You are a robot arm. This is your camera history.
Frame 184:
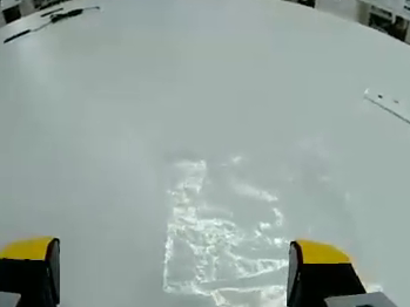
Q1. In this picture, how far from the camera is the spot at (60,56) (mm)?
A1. 454 mm

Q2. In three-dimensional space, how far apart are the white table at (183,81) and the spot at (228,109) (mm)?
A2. 95 mm

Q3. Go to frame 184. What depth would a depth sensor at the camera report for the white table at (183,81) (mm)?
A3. 357 mm

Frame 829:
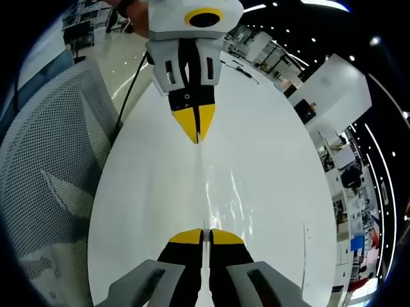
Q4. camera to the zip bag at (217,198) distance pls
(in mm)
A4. 256 mm

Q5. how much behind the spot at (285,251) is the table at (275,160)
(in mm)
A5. 157 mm

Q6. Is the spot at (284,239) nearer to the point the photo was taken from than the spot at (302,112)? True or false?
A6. true

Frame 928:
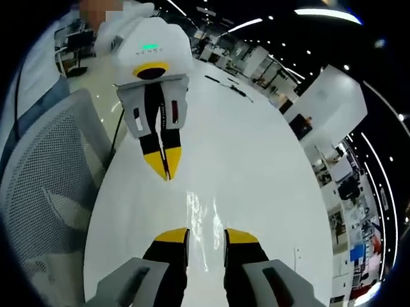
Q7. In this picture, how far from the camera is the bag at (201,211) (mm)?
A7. 277 mm

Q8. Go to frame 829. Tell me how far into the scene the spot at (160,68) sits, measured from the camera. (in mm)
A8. 107 mm

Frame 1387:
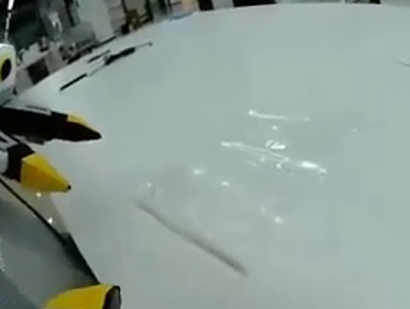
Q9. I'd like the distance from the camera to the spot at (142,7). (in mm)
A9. 5693 mm

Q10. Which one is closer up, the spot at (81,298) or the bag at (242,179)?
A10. the spot at (81,298)

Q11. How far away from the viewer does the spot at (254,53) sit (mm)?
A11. 718 mm

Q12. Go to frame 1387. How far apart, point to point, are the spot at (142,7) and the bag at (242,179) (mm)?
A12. 6291 mm

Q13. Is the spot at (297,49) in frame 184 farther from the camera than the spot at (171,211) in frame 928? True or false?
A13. true

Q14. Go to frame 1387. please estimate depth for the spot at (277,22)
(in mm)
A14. 953 mm

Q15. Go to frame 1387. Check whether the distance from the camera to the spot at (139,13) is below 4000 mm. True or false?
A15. false

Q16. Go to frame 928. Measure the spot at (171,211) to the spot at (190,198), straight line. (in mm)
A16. 52 mm

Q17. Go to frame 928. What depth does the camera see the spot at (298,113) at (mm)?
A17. 2138 mm

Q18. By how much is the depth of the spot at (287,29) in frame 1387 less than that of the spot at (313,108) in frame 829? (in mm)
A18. 867 mm

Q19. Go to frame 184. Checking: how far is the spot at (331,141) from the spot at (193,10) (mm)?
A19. 636 mm

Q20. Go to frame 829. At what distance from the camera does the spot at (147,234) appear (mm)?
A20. 171 mm

